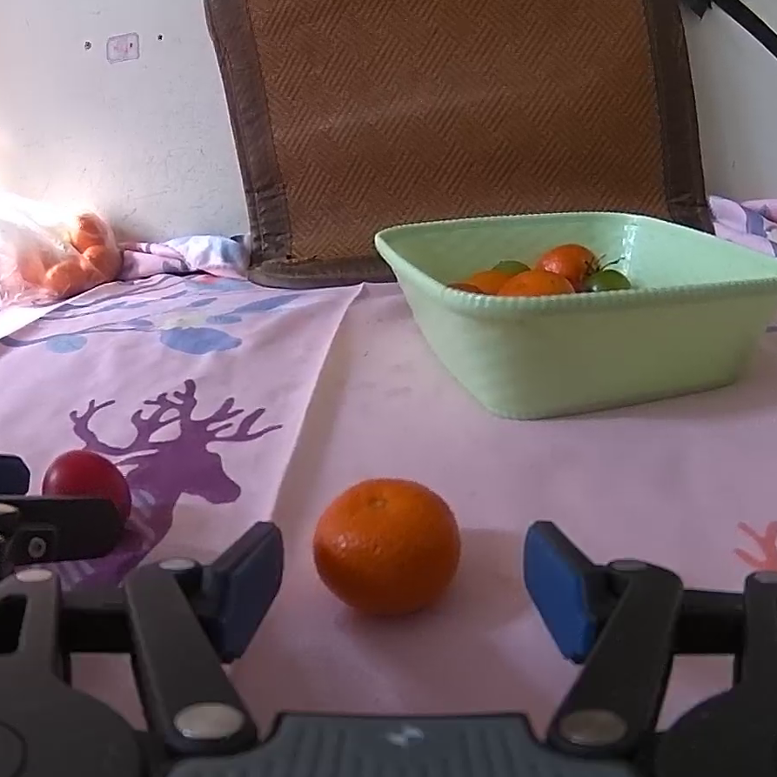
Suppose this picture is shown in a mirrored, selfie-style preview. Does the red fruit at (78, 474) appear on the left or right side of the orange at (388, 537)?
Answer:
Right
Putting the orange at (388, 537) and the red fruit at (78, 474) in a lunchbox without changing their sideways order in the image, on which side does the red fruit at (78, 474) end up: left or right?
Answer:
Left
